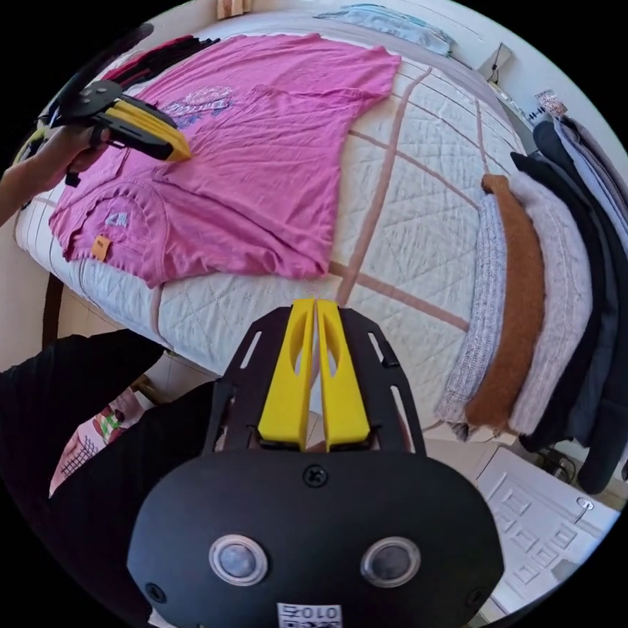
Query: At what distance from the camera does the spot at pixel (179, 309) appear? Use centimetres. Round it. Just the number.
Result: 20
Query: Give me the depth of the spot at pixel (169, 199). Use centimetres. Round it. Just the number.
Result: 19
Query: From this vantage point, how far off is the spot at pixel (167, 229)? Use centimetres. Round it. Just the number.
Result: 19
Query: Give me the direct distance from the spot at pixel (169, 199) to the spot at pixel (179, 309). Use centimetres. Round it. Just the number.
Result: 14
Query: Give me the depth of the spot at pixel (229, 293). Use centimetres. Round it. Just the number.
Result: 20
Query: How far is the spot at pixel (176, 333) from me, looking through this camera? Use centimetres. Round it. Just the number.
Result: 21
Query: What is the depth value of the spot at pixel (176, 222)? Use centimetres. Round it. Just the number.
Result: 19
Query: Tell me how far into the scene the spot at pixel (186, 314) sits, measured from the camera. Use centimetres. Round it. Just the number.
Result: 20
